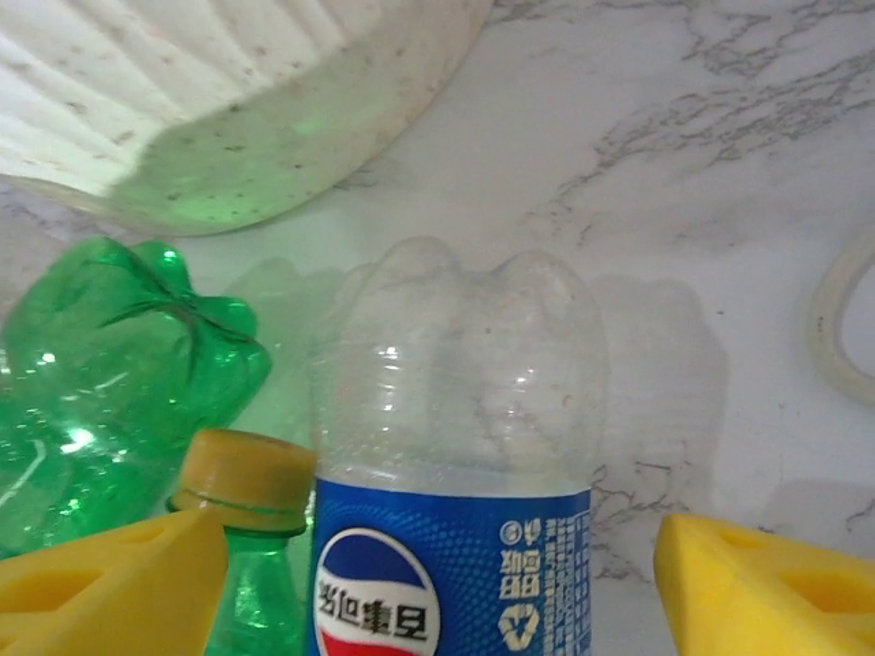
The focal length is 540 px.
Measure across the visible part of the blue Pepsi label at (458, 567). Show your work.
True size ≈ 4.9 cm
Edge pixels: (313, 567), (587, 567)
Size in pixels = 587 - 313 = 274 px
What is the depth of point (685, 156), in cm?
14.4
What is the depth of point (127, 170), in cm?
14.5
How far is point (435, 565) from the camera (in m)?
0.086
